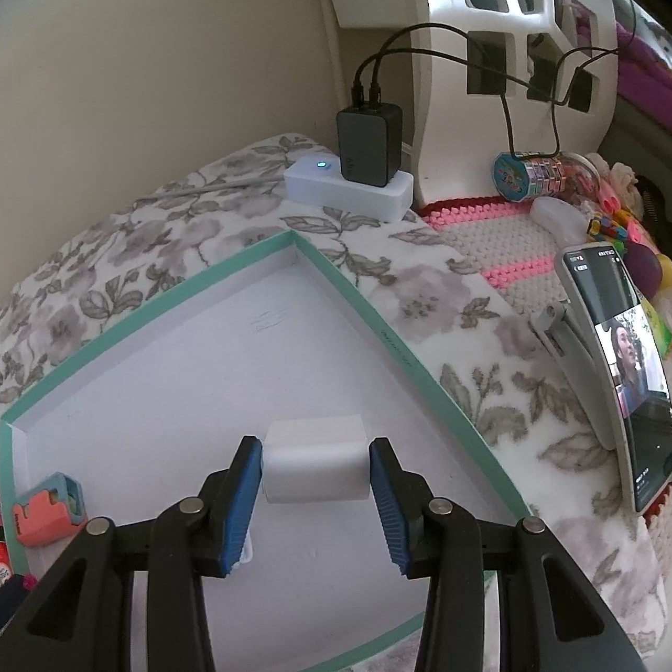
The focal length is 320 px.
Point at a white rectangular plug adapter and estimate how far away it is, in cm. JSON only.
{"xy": [313, 466], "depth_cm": 11.7}
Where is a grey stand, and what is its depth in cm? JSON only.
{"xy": [582, 375], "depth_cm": 15.9}
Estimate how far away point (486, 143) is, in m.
0.230
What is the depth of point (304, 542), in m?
0.140
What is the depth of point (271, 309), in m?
0.214
